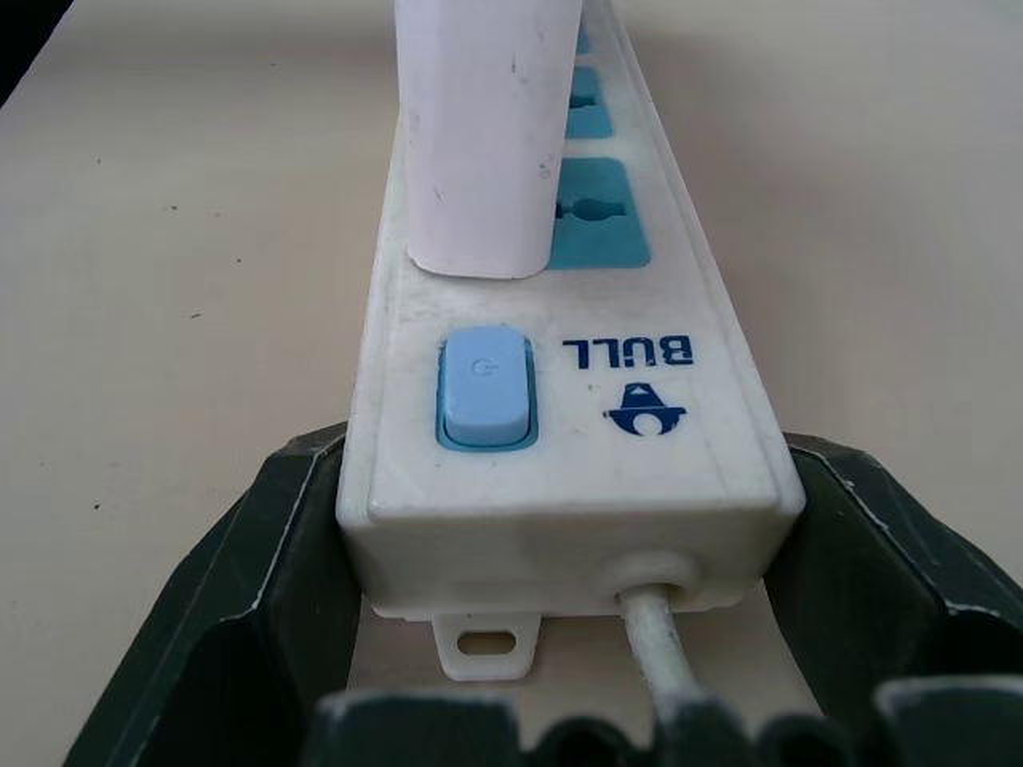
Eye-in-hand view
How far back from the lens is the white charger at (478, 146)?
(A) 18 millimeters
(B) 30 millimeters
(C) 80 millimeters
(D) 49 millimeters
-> C
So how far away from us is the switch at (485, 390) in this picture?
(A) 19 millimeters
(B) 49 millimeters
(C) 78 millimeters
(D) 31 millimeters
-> C
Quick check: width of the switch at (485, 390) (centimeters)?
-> 1.2 centimeters
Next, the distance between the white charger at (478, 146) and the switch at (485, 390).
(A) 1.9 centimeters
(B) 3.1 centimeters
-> B
